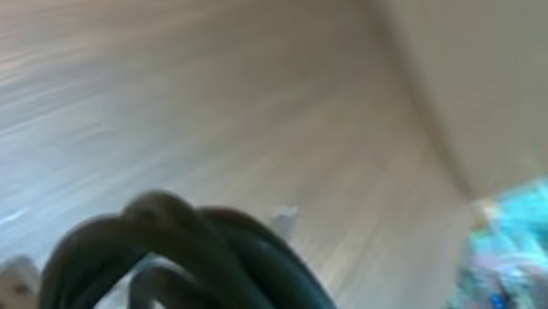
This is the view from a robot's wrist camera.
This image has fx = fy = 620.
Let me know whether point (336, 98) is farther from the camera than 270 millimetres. Yes.
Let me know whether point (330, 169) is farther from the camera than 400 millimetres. Yes.
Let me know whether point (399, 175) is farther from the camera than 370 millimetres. Yes.
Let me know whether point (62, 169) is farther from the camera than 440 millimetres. No.
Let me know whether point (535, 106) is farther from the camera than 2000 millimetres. No.
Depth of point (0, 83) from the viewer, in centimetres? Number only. 33.8
